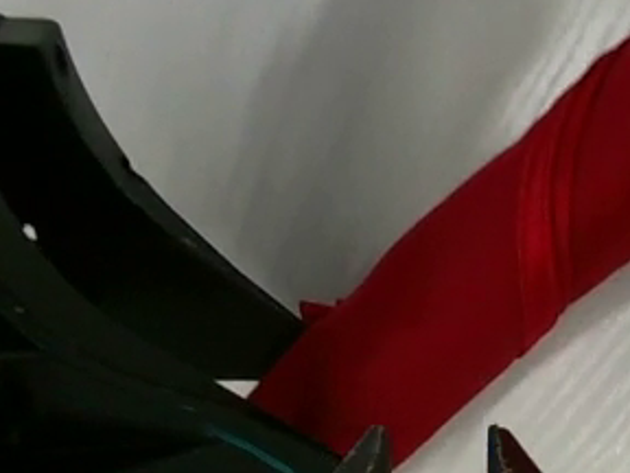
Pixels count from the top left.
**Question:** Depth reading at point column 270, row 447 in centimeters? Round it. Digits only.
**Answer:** 20

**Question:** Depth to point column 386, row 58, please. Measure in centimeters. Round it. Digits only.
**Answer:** 24

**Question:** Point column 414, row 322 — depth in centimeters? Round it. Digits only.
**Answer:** 21

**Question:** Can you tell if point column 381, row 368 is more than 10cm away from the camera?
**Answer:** Yes.

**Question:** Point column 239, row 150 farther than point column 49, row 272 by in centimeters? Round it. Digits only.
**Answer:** 10

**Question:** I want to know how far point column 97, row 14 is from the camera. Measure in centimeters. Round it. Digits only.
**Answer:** 31

